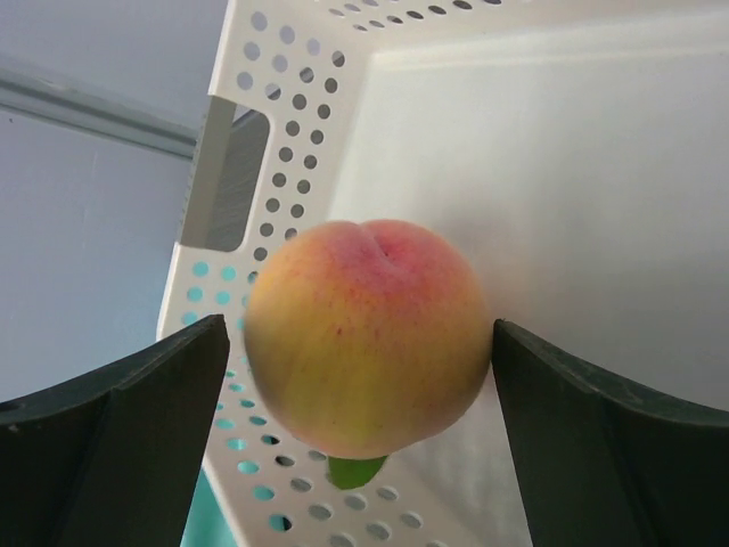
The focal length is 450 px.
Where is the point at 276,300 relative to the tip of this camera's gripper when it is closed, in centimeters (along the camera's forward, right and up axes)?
(-2.8, -2.2, 1.0)

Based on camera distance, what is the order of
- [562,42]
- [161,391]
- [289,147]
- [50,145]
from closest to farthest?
1. [161,391]
2. [562,42]
3. [289,147]
4. [50,145]

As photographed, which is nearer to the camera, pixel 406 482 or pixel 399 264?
pixel 399 264

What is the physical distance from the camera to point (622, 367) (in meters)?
0.14

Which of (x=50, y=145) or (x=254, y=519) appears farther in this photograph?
(x=50, y=145)

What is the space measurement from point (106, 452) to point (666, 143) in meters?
0.16

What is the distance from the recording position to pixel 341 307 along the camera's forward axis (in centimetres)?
11.4

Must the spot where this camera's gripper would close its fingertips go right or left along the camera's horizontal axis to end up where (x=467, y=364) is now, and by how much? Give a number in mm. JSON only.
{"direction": "right", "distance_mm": 30}

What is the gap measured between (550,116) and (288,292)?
0.388 ft

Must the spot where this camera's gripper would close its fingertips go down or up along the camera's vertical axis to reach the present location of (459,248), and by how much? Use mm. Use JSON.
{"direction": "up", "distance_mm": 28}

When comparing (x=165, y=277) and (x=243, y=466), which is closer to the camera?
(x=243, y=466)

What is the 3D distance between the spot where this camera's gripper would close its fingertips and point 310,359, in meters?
0.04

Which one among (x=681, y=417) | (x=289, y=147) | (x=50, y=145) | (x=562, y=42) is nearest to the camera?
(x=681, y=417)

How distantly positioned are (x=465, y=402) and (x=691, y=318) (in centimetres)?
6.7

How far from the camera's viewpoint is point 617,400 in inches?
3.17

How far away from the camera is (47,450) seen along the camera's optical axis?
6.4cm

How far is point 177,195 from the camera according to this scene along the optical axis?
527 millimetres

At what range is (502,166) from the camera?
17.9cm

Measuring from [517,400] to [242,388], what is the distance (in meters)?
0.14

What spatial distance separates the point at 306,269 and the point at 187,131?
460 mm

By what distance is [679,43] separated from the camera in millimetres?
133

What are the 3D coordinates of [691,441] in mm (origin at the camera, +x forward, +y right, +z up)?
(59, 43, -22)

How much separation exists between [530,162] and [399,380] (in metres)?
0.10

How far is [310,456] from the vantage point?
18.4 cm

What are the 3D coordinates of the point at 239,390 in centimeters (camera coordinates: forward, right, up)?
(21.8, -6.1, -5.6)

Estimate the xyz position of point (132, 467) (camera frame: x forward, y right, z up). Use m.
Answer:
(0.088, -0.046, -0.038)

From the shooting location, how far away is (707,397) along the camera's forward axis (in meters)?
0.12
